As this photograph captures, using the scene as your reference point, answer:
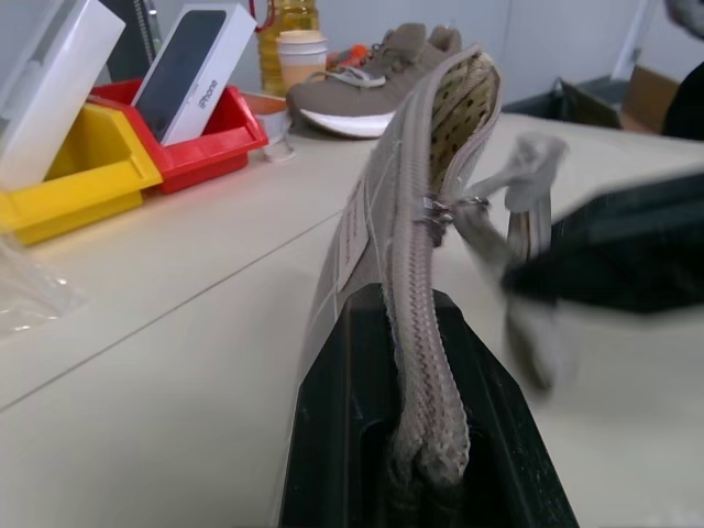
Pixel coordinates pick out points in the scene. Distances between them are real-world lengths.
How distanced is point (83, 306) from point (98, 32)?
0.247 m

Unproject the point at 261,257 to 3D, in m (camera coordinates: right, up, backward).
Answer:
(-0.062, 0.006, -0.303)

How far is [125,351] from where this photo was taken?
0.228m

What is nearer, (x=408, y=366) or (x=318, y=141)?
(x=408, y=366)

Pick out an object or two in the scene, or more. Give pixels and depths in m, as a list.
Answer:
- zipper slider (440, 207): 0.084 m

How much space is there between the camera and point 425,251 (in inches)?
2.87

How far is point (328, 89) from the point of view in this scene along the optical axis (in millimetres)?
517

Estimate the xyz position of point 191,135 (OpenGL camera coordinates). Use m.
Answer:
(-0.148, 0.123, -0.405)

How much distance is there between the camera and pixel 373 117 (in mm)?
518

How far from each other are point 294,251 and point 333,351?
0.248 metres

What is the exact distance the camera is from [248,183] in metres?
0.420

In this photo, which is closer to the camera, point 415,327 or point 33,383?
point 415,327

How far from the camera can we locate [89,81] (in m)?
0.361

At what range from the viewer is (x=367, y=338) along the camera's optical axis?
0.218 feet

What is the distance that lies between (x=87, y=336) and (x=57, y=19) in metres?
0.294

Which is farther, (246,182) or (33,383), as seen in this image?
(246,182)

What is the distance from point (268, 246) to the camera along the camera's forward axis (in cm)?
31.7

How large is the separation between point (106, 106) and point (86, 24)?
0.065 meters
